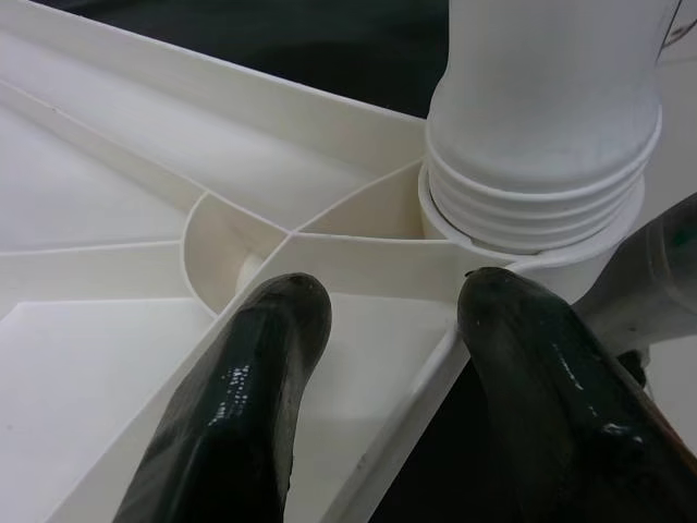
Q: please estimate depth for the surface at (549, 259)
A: 4.3 in.
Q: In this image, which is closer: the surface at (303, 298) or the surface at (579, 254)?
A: The surface at (303, 298).
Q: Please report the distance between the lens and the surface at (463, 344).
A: 3.9 in.
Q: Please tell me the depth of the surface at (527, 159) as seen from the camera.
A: 3.7 in.
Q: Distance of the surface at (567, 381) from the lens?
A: 2.4 in.
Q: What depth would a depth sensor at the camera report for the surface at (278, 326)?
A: 2.9 in.
